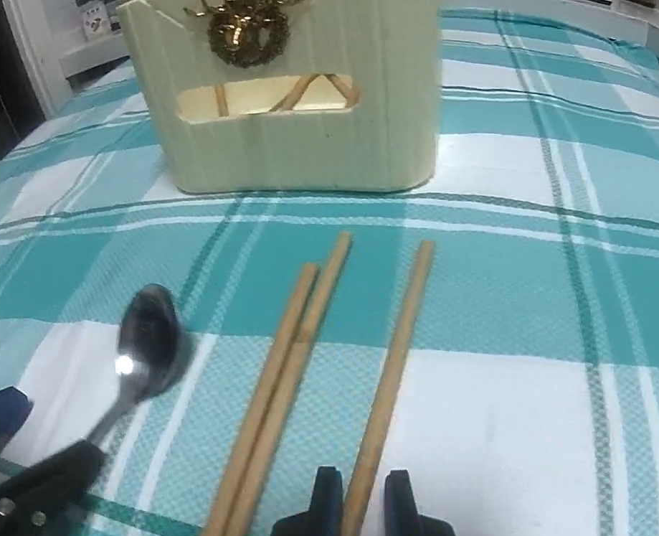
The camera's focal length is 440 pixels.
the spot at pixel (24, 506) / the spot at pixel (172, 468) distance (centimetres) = 5.4
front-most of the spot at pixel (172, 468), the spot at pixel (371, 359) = spot at pixel (172, 468)
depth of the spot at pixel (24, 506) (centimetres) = 9.6
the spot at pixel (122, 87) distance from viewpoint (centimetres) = 52.6
